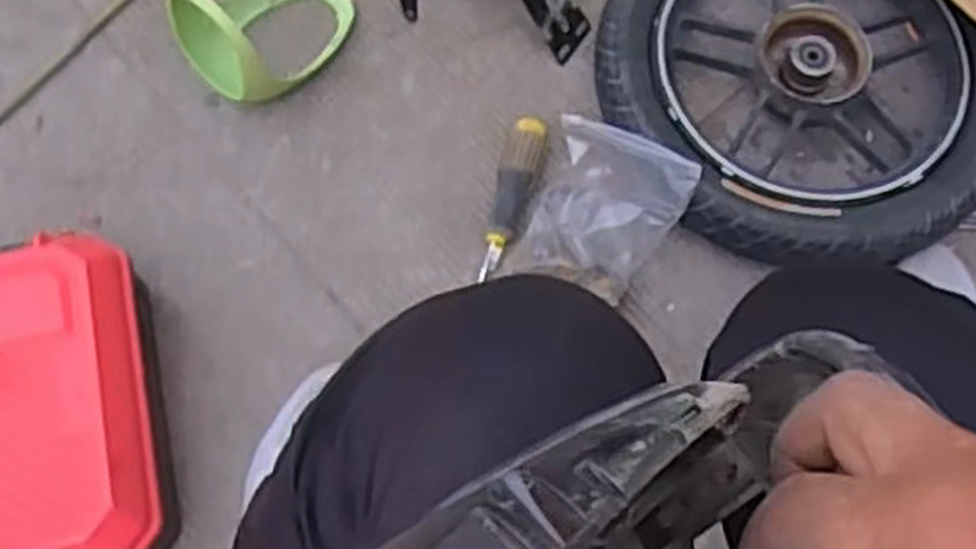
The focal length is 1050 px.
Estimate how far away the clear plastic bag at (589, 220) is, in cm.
83.9
